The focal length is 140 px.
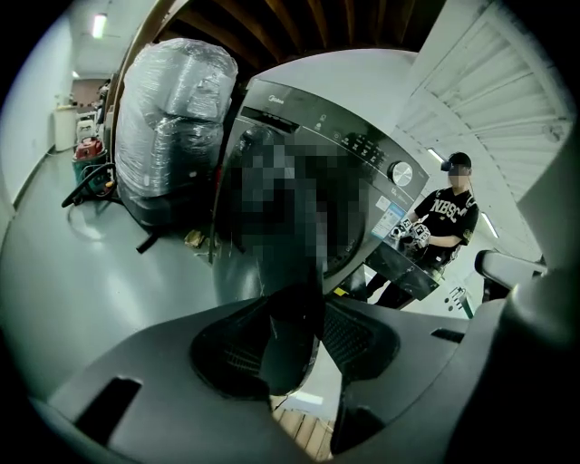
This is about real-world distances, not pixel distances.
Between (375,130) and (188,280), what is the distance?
937mm

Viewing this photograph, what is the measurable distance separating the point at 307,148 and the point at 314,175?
2.86 inches

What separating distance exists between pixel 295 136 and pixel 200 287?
753 millimetres

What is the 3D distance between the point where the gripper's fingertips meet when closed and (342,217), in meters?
0.328

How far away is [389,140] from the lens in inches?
10.40

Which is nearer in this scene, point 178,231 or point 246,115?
point 246,115

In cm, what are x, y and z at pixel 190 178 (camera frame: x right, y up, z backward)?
(-61.5, 32.0, -69.8)

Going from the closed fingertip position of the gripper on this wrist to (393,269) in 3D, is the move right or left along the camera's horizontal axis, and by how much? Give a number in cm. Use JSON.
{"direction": "right", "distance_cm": 48.3}

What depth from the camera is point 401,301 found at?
645 mm

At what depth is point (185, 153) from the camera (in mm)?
571

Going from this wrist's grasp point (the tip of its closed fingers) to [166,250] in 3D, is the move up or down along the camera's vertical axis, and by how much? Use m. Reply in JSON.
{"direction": "down", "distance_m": 0.056}

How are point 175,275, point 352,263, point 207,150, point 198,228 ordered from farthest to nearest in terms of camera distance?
point 198,228
point 207,150
point 175,275
point 352,263

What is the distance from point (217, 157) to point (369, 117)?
36.63 inches

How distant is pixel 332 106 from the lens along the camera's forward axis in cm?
25.7

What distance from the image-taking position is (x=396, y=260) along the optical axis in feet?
1.769

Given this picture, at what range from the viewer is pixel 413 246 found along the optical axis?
721mm

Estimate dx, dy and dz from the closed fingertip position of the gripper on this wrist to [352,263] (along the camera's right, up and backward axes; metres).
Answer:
(0.207, -0.061, -0.346)

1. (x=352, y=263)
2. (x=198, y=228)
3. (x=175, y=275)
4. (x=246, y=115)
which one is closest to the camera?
(x=246, y=115)

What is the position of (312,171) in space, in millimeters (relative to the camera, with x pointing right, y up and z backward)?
(55, 159, -346)

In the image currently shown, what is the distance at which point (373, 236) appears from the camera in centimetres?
39.0

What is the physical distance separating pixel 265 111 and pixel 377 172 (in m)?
0.342

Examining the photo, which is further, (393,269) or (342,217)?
(393,269)

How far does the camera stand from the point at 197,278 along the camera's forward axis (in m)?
0.604

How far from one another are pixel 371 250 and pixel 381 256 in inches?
8.14

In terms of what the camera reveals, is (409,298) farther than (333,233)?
Yes

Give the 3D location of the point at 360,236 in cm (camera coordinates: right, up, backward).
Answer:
(21.5, -1.8, -40.1)

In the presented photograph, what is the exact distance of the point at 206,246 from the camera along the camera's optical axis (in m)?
0.763
